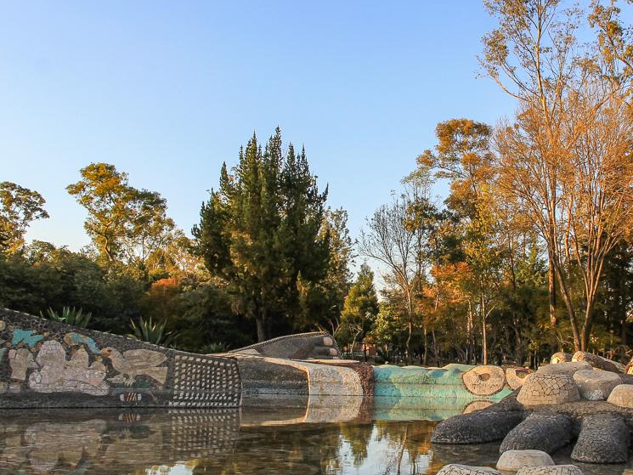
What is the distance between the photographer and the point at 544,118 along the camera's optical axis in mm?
19663

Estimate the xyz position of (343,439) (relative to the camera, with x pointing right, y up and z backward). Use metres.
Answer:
(0.34, -2.50, -8.74)

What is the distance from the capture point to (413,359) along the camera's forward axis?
29087 mm

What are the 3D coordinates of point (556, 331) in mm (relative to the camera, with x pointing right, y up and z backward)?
(7756, -3045, -22449)

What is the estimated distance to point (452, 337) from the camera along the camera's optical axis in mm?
27649

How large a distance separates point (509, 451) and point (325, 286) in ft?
69.5

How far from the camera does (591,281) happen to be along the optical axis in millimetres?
18877

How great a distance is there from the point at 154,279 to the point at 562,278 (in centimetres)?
1939

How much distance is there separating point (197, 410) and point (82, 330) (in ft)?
7.49

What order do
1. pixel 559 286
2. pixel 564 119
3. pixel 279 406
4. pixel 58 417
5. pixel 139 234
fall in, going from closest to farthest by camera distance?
pixel 58 417, pixel 279 406, pixel 564 119, pixel 559 286, pixel 139 234

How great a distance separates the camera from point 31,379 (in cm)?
1140

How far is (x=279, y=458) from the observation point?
7171 millimetres

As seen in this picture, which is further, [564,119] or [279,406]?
[564,119]

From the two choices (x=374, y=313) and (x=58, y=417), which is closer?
(x=58, y=417)

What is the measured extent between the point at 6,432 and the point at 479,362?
915 inches

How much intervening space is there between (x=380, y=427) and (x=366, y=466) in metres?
3.20

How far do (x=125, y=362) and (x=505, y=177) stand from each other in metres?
11.8

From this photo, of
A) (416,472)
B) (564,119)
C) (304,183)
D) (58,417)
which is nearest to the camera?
(416,472)

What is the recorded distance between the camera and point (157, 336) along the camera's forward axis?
16.0 metres

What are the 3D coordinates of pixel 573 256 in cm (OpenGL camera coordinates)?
(940, -69, -2548)

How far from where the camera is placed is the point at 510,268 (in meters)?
28.3

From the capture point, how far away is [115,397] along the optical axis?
38.6 ft
